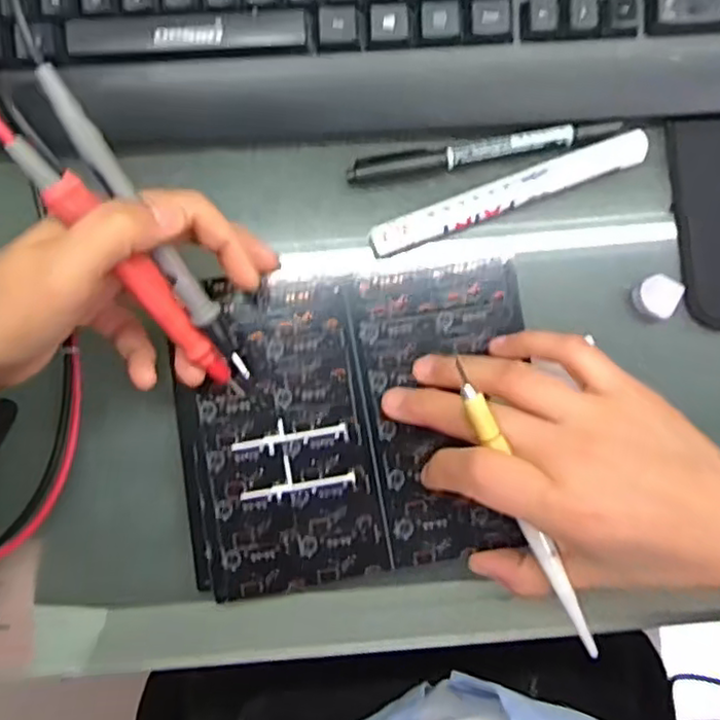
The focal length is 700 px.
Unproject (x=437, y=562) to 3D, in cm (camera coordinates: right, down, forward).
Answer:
(3.8, 9.8, 33.8)

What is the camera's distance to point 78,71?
1.076 feet

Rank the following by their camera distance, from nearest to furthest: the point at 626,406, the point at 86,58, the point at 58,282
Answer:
the point at 58,282, the point at 626,406, the point at 86,58

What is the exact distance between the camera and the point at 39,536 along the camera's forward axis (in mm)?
349

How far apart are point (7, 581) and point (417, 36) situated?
33.4cm

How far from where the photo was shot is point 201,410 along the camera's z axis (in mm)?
337

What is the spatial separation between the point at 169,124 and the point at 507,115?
16.7cm

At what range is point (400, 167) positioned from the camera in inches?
13.70

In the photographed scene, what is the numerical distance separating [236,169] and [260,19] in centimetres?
7.0

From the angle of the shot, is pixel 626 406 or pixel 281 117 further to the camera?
pixel 281 117

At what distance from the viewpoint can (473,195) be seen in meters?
0.343

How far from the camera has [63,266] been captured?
0.250 metres

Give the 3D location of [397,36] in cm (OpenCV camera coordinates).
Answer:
(1.8, -15.4, 33.1)

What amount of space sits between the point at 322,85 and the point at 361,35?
0.096 feet

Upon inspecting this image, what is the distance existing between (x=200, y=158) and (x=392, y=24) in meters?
0.113

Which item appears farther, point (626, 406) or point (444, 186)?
point (444, 186)

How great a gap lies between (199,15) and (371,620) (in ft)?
1.021

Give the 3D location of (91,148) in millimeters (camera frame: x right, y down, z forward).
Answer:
(-102, -80, 265)

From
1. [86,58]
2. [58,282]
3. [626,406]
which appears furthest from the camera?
[86,58]

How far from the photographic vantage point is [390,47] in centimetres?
33.3

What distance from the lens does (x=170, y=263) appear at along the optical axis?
28.6 centimetres

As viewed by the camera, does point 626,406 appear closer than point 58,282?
No

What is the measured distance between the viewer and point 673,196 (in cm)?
35.8
